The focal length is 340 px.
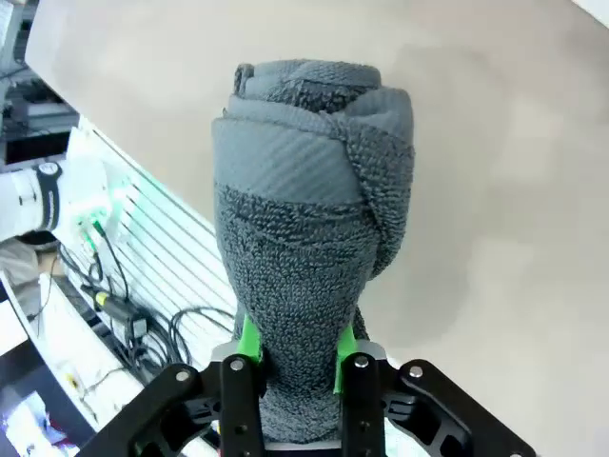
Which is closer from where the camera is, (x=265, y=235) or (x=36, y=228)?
(x=265, y=235)

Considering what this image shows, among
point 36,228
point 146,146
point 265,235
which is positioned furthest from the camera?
point 36,228

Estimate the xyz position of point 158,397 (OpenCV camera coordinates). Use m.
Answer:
(-0.042, 0.046, 0.085)

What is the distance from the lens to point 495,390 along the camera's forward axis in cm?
24.7

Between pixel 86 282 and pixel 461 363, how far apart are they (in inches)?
30.51

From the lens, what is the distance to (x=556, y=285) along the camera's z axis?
20.5 centimetres

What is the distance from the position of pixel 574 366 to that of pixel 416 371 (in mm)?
229

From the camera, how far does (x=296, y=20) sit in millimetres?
232

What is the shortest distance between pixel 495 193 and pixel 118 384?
86.1 centimetres

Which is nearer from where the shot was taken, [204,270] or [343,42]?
[343,42]

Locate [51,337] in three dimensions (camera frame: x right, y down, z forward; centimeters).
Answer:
(-75.8, 30.6, 80.6)

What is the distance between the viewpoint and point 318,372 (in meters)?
0.115

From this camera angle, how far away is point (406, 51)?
208mm

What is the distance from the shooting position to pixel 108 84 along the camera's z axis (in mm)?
340

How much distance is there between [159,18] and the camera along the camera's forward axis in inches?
11.21

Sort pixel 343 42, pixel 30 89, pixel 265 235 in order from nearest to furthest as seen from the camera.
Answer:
pixel 265 235
pixel 343 42
pixel 30 89

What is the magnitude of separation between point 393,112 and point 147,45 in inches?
12.75

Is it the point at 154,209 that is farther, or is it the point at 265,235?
the point at 154,209

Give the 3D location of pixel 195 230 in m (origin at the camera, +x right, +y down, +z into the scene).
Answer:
(-0.172, -0.007, 0.524)

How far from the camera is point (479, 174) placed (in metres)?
0.212

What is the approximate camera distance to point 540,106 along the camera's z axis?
17.9 cm

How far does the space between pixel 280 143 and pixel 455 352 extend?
24.0 centimetres

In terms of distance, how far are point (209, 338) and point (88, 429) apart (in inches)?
18.73
